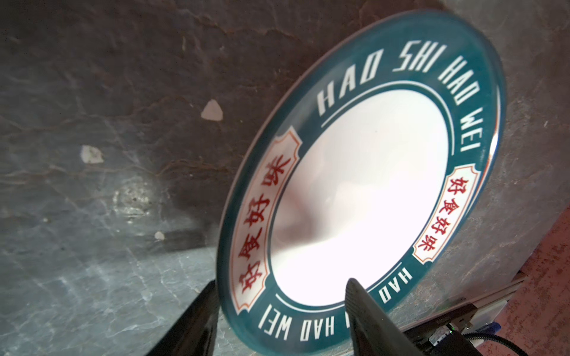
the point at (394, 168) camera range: 12.3 centimetres
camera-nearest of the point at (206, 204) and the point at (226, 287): the point at (226, 287)
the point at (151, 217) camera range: 9.4 centimetres
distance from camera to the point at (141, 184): 8.8 centimetres
